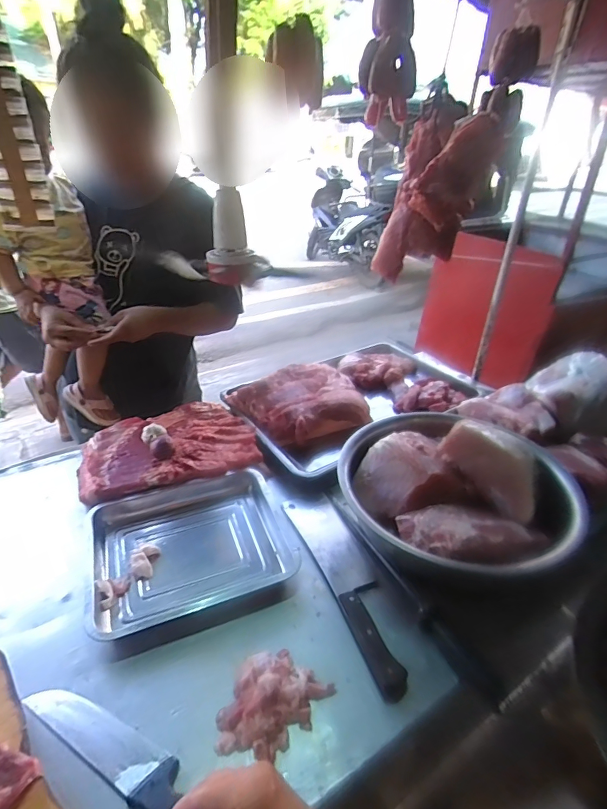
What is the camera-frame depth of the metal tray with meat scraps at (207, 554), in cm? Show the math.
Opposite edges: (89, 620), (296, 550)
Actual size parallel to the image plane ≈ 36.1 cm
Apparent size = √((296 − 89)² + (620 − 550)²) = 219 px
Focal length ≈ 430 px
Depth = focal length × actual size ÷ apparent size = 430 × 36.1 ÷ 219 = 70.9 cm
